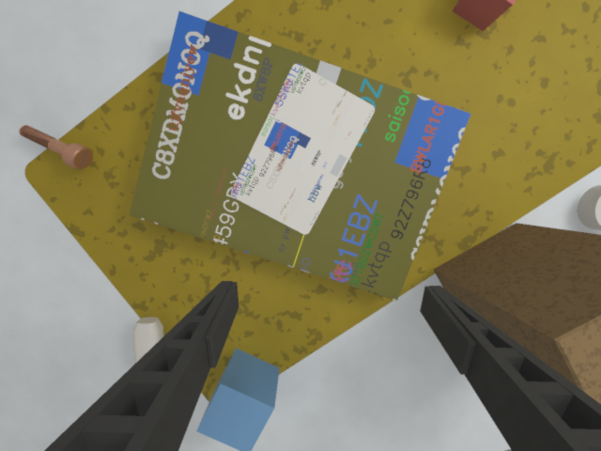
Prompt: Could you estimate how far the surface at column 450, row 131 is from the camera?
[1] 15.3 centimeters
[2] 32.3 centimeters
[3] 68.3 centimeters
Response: 1

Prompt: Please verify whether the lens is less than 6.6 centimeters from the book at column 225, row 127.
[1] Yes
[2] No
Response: 2

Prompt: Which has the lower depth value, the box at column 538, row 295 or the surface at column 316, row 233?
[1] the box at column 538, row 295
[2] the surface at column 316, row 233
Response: 1

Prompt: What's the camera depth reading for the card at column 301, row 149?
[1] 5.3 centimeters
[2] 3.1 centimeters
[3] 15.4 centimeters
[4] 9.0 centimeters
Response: 3

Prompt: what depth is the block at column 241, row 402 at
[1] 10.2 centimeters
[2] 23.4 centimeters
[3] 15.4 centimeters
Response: 3

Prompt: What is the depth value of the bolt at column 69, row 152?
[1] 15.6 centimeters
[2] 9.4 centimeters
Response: 1

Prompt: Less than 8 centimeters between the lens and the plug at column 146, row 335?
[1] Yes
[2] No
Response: 2

